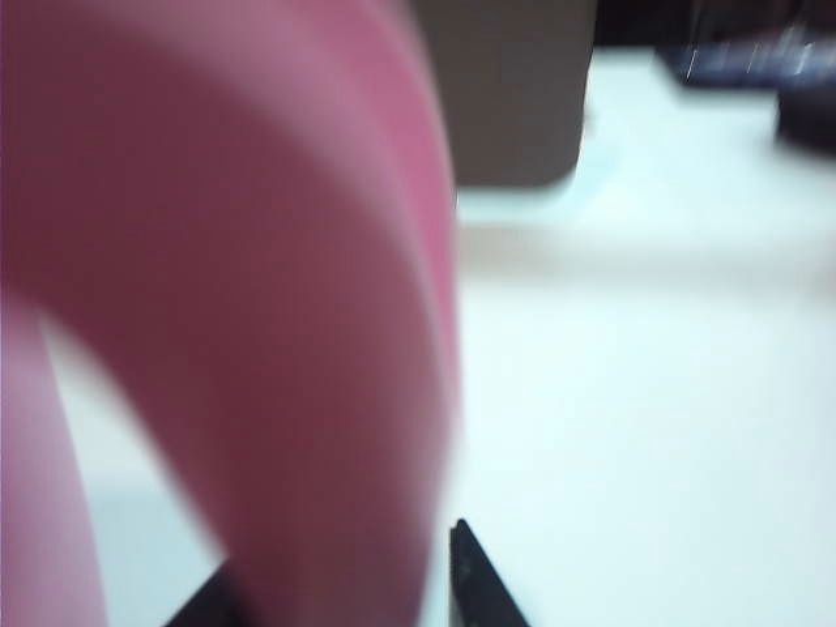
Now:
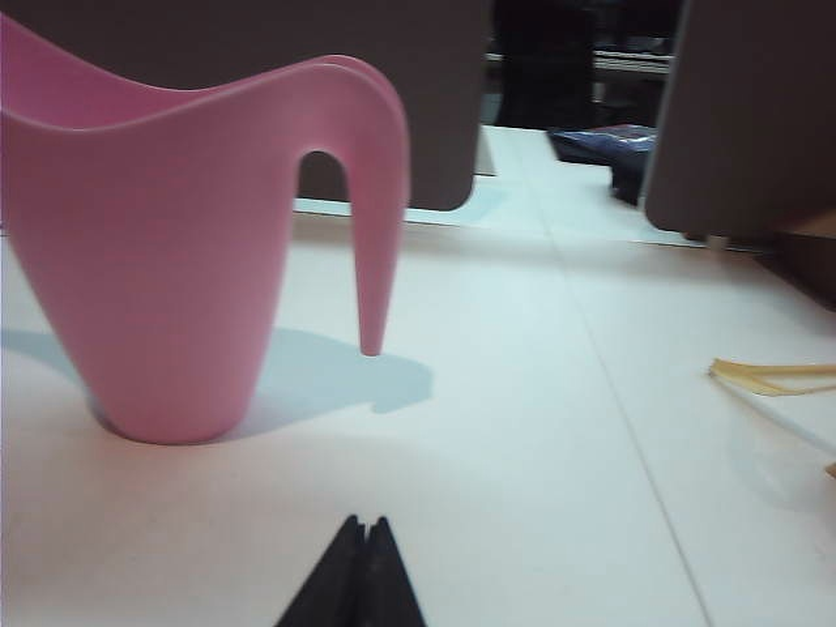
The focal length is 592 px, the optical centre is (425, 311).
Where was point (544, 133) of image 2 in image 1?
[652, 51]
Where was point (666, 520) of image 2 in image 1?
out of view
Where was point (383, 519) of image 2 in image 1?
on the gripper
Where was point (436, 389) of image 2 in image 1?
out of view
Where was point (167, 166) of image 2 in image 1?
out of view
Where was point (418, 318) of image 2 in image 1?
[500, 453]
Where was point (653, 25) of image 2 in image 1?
out of view
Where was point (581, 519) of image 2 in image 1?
out of view
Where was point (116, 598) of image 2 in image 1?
out of view
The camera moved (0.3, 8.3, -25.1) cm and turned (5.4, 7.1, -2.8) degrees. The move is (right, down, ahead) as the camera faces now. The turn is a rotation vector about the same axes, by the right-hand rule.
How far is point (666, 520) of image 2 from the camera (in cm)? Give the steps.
In image 1: out of view, so can't triangulate
Depth ~ 32.6 cm
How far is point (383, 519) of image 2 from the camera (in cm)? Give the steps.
In image 1: it moves with the camera, so can't triangulate
Depth ~ 29.9 cm
